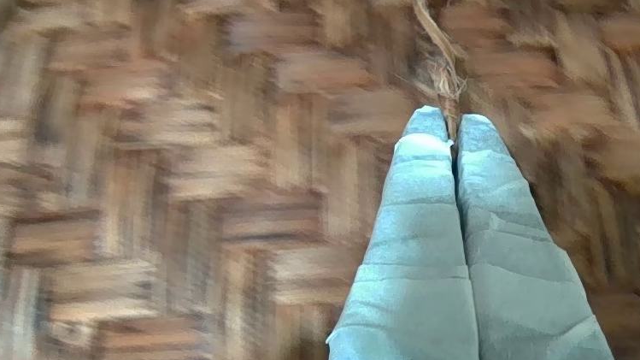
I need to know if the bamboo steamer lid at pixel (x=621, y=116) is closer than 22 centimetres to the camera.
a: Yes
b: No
a
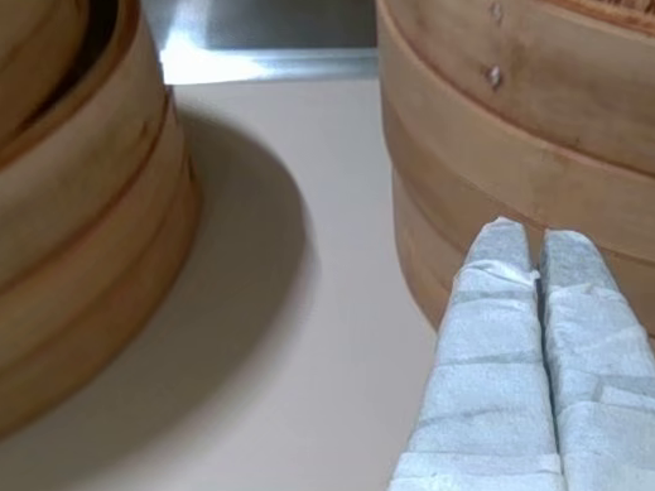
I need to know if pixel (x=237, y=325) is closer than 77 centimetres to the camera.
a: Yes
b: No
a
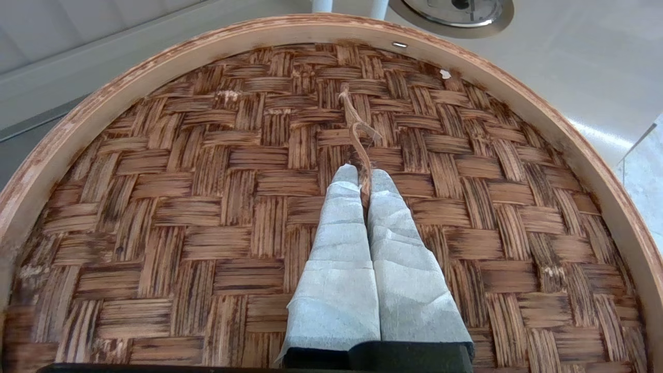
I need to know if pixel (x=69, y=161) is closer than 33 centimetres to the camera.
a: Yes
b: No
a
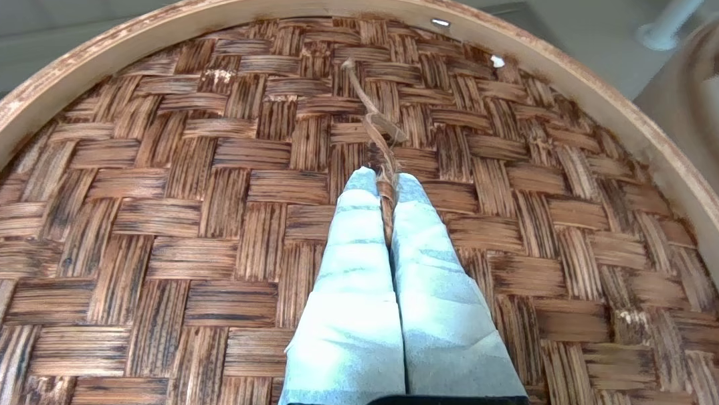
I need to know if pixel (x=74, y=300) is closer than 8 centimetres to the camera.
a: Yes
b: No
b
